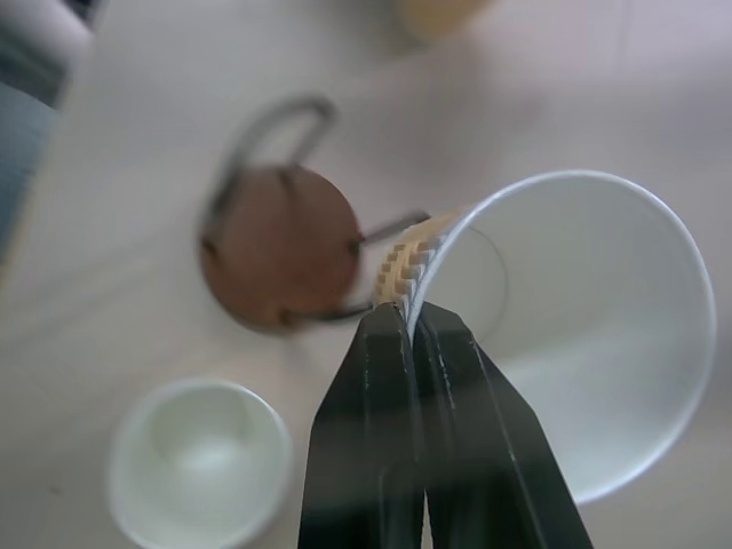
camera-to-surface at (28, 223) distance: 242 mm
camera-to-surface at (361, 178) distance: 311 mm
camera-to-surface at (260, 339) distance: 281 mm
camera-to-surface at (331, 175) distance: 303 mm
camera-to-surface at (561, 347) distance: 129 mm
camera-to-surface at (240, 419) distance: 261 mm
